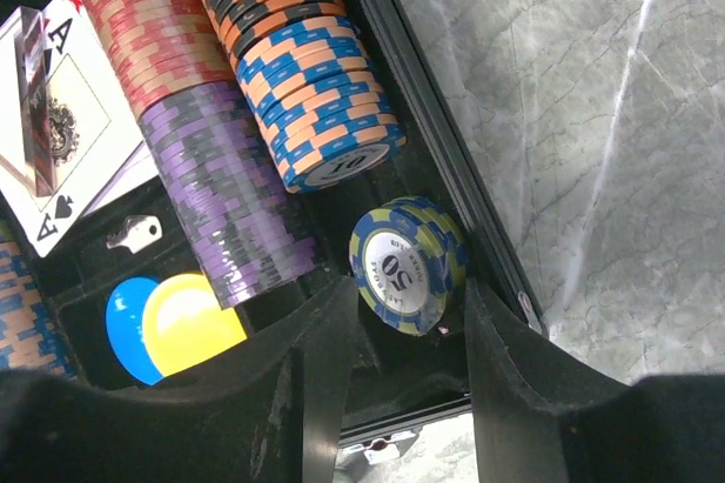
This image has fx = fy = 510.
Question: Edge to edge, how wide is the poker chip seen at column 409, row 261?
A) 0.038 metres B) 0.067 metres
Answer: A)

Question: depth check: the poker chip seen at column 409, row 261 vs the blue disc seen at column 129, row 296, which is farther
A) the blue disc B) the poker chip
Answer: A)

Question: Now find how far the poker chip seen at column 409, row 261 is from the yellow disc seen at column 192, row 331.
A) 0.072 metres B) 0.154 metres C) 0.105 metres
Answer: C)

